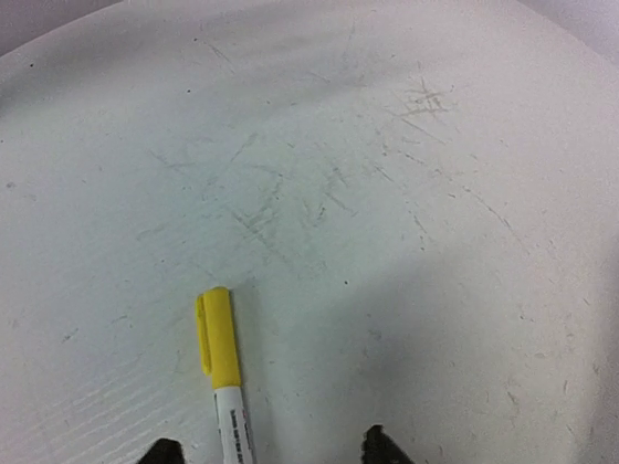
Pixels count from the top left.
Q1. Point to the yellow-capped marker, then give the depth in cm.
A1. (221, 365), 14.5 centimeters

